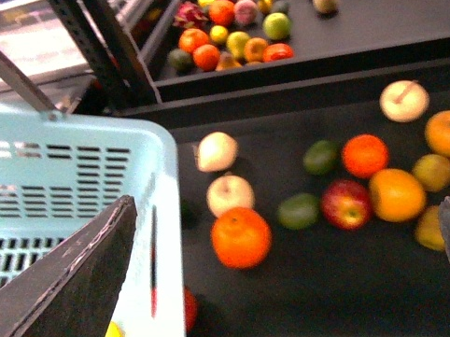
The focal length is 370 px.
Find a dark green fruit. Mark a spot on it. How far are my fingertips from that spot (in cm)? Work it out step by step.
Where the fingertips would meet: at (283, 210), depth ≈ 10.0 cm
Dark green fruit: at (321, 159), depth ≈ 73.4 cm
Forward = object depth - fingertip depth = 73.4 - 10.0 = 63.4 cm
Right of the fingertips ≈ 12.6 cm
Down from the fingertips ≈ 4.1 cm
Distance = sqrt(forward^2 + right^2 + down^2) = sqrt(63.4^2 + 12.6^2 + 4.1^2) = 64.8 cm
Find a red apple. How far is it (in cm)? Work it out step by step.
Position in the image: (345, 206)
Edges: (320, 204), (371, 204)
Apparent size = 371 - 320 = 51 px
Physical size ≈ 8.4 cm
Distance from the camera = focal length * physical size / apparent size = 370 * 8.4 / 51 = 60.9 cm
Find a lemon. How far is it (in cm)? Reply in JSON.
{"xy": [219, 33], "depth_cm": 142.9}
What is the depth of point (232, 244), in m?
0.589
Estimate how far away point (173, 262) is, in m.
0.312
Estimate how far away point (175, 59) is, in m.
1.302
